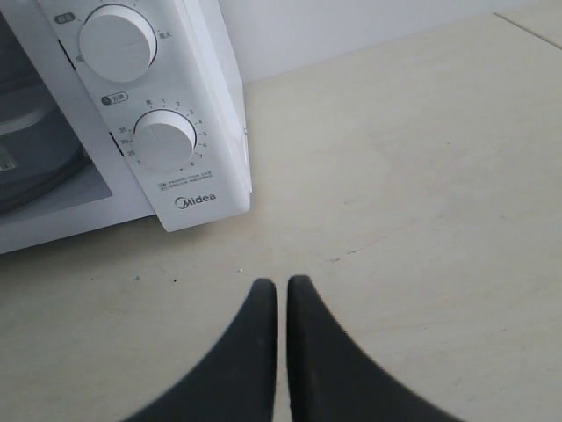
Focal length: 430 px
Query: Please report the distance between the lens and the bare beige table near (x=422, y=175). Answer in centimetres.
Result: 39.2 centimetres
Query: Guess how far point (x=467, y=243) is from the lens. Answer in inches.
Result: 12.6 inches
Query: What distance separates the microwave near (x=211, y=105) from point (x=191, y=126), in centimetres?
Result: 2.1 centimetres
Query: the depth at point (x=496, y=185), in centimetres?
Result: 35.8 centimetres
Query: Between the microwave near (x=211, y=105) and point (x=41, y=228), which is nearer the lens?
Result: The microwave near (x=211, y=105)
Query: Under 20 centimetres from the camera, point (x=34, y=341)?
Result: No
